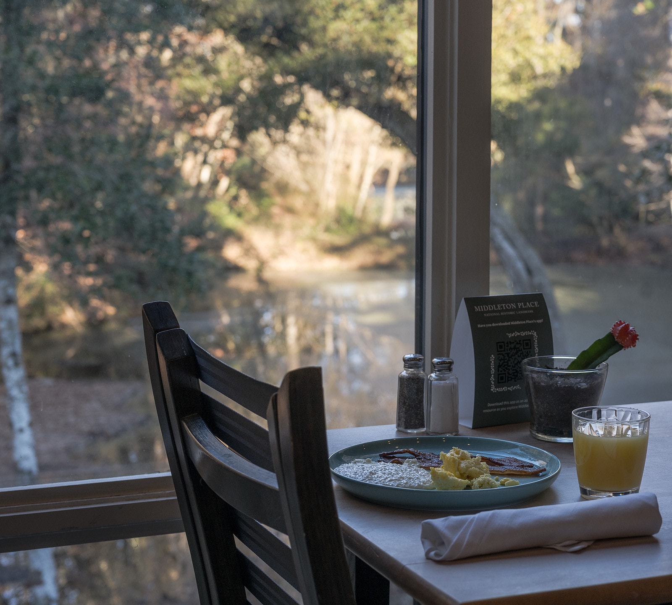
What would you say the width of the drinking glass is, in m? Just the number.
0.08
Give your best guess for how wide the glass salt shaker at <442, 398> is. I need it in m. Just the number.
0.04
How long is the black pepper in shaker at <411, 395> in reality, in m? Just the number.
0.11
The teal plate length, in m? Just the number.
0.24
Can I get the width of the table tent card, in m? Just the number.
0.14
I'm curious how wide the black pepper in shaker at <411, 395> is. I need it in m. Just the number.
0.04
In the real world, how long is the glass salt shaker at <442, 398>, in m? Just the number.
0.10
